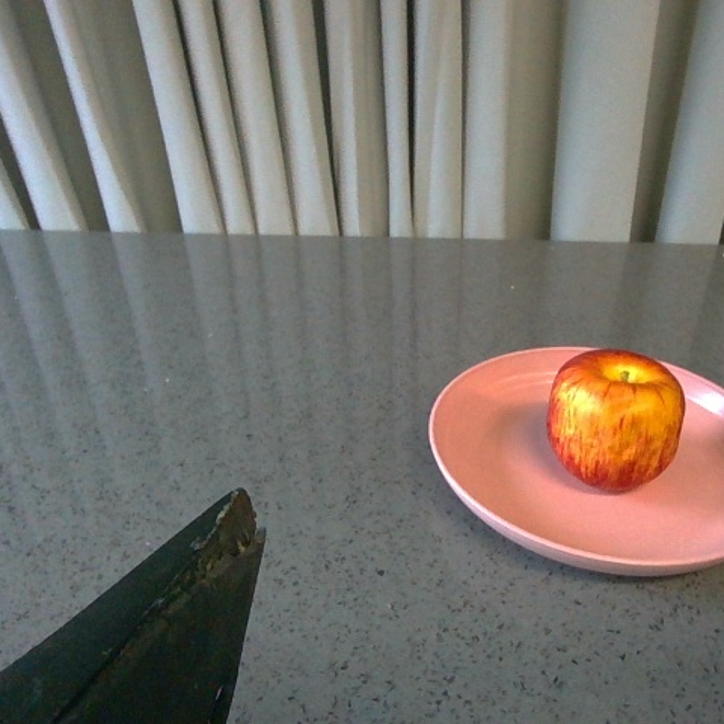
Which side should I shove the plate at (693, 519) from, left or right, so it slides out of the frame across the closer side edge? Left
After exchanging the two side halves of this picture, would the left half contain the apple? Yes
